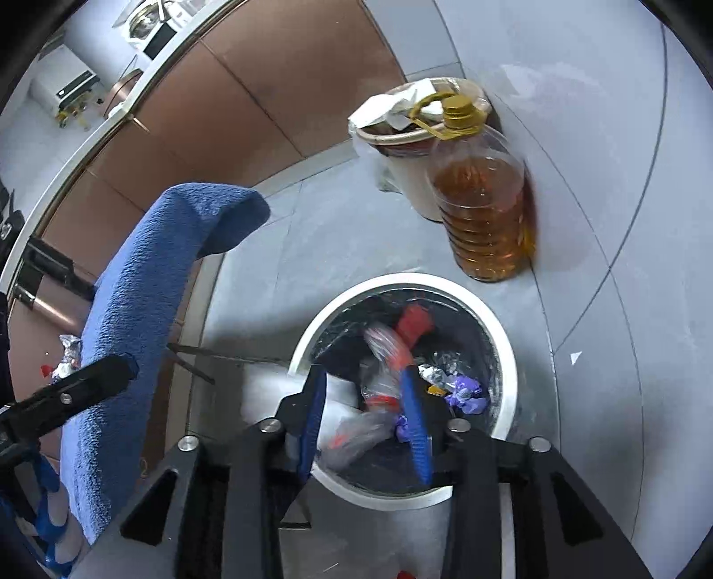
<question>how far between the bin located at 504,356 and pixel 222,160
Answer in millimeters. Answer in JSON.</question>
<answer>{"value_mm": 1109}</answer>
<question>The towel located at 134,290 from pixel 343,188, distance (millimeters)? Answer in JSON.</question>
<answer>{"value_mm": 766}</answer>
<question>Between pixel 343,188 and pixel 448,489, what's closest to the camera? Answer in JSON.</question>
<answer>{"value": "pixel 448,489"}</answer>
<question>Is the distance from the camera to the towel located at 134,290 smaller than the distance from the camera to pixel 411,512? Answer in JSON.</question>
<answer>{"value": true}</answer>
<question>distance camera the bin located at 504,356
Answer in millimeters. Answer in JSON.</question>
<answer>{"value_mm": 213}</answer>
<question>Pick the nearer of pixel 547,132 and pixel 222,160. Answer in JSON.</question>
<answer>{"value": "pixel 547,132"}</answer>
